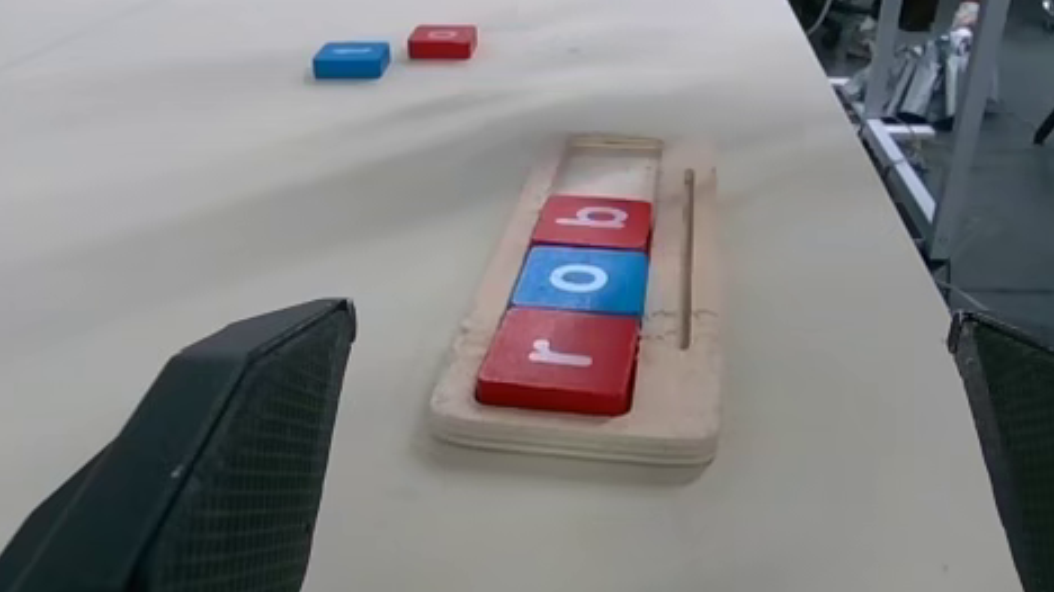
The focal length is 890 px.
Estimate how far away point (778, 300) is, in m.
0.227
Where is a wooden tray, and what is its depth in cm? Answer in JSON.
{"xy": [672, 422], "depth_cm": 17.3}
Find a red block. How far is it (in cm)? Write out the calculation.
Pixel: (557, 363)
Opposite edges: (488, 355), (634, 368)
Span in the image = sqrt((634 - 488)**2 + (368 - 355)**2) = 147 px
True span ~ 3.0 cm
Depth = focal length * true span / span in the image = 890 * 3.0 / 147 = 18.2 cm
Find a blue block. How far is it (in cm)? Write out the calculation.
Pixel: (577, 280)
Opposite edges: (521, 274), (644, 284)
Span in the image = sqrt((644 - 521)**2 + (284 - 274)**2) = 123 px
True span ~ 3.0 cm
Depth = focal length * true span / span in the image = 890 * 3.0 / 123 = 21.7 cm
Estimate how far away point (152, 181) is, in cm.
28.7
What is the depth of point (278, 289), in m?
0.229
